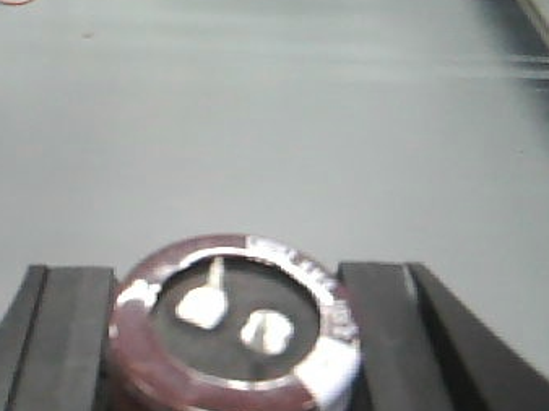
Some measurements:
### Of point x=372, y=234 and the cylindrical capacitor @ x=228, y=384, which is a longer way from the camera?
point x=372, y=234

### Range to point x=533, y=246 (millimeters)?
1737 millimeters

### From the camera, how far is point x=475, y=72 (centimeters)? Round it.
225 centimeters

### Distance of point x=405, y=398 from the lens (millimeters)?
100 millimeters

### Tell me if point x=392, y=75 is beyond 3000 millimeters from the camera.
nope

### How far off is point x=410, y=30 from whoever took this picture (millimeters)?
2408 millimeters

